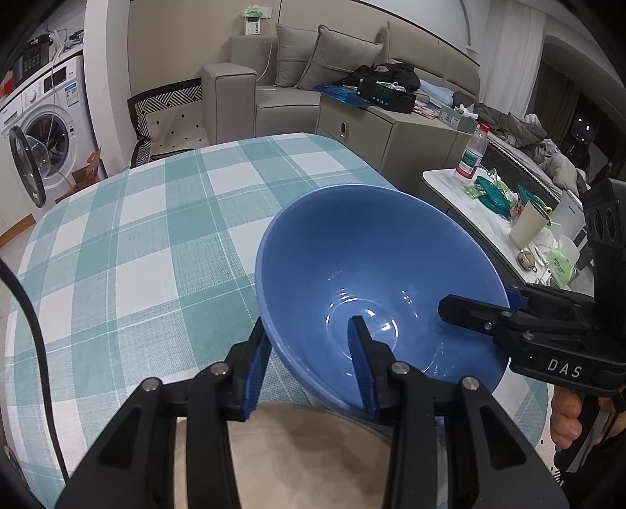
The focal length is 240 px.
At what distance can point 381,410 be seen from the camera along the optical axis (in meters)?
0.063

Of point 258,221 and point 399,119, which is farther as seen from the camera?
point 399,119

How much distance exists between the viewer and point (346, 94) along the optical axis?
0.668m

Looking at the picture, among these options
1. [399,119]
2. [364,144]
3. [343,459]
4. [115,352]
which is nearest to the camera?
[343,459]

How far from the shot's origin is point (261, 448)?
120 millimetres

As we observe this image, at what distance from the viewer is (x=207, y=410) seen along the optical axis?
0.181 ft

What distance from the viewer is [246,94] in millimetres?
795

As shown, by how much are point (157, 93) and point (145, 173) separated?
1.365 meters

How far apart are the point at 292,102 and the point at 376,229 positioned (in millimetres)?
1066

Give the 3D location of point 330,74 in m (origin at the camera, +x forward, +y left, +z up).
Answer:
(1.066, -0.107, 1.060)

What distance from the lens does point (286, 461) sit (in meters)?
0.117

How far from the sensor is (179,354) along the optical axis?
0.170 m

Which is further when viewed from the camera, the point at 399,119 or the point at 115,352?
the point at 399,119

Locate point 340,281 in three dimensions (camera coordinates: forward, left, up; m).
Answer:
(0.186, -0.023, -0.016)

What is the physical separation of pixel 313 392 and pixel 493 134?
2.000 meters

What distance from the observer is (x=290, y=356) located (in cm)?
8.6

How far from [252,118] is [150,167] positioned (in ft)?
2.403
